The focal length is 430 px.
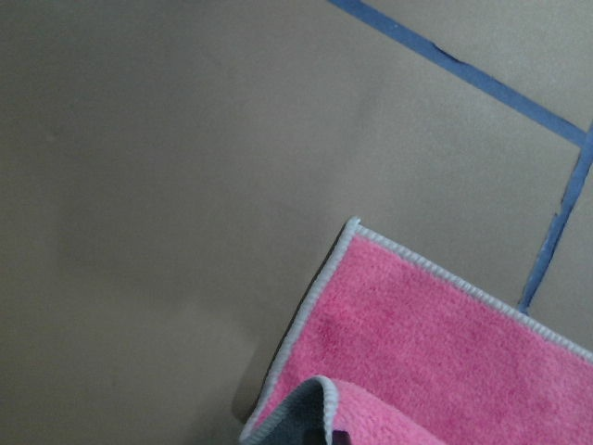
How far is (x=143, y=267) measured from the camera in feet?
0.70

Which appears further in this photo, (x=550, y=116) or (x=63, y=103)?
(x=550, y=116)

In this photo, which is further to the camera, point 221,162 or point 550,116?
point 550,116

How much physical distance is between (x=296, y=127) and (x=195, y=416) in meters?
0.15

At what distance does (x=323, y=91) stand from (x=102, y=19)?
4.67 inches

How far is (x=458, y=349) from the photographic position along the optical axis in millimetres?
230

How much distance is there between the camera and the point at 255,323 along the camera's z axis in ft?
0.72

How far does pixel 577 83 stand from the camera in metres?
0.25

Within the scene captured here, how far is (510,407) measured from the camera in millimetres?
233

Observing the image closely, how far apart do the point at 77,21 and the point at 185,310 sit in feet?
0.51

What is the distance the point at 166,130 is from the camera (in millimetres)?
219

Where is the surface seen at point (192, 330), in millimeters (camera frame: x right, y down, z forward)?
(-52, 53, 215)

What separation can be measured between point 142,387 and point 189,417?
28mm

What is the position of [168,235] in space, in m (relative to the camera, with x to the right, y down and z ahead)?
(-0.065, 0.005, 0.217)

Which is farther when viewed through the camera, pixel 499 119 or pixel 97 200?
pixel 499 119

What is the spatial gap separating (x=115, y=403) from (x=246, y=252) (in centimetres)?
9.6

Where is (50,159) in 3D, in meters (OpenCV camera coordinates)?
(-0.121, -0.032, 0.211)

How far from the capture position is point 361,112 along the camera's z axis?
0.23 meters

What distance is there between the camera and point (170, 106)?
0.722 feet

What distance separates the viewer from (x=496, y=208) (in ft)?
0.79

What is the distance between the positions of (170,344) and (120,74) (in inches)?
5.42
